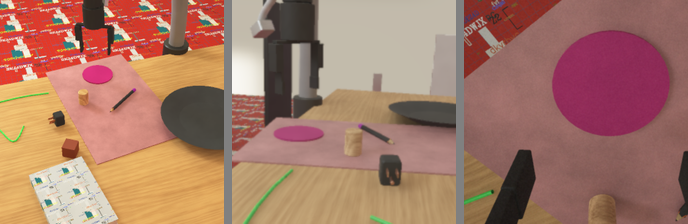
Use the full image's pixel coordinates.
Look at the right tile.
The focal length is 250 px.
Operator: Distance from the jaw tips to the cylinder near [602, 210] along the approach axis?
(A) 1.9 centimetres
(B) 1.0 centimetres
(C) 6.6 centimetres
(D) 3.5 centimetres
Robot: C
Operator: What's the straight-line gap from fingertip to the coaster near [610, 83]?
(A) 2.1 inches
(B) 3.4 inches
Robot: B
